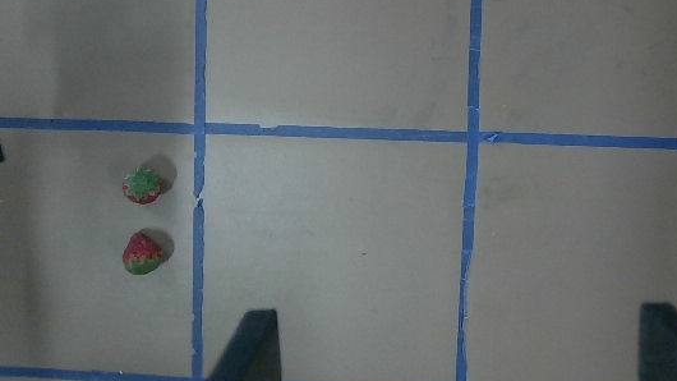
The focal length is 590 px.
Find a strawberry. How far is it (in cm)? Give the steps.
Position in the image: (143, 255)
Edge pixels: (128, 243), (154, 269)
Size in pixels = sqrt((154 - 128)**2 + (269 - 243)**2) = 37 px
Physical size ~ 3.2 cm
Depth = focal length * physical size / size in pixels = 590 * 3.2 / 37 = 51.0 cm
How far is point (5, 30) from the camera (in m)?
0.535
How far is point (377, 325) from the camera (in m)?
0.538
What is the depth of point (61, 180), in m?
0.542
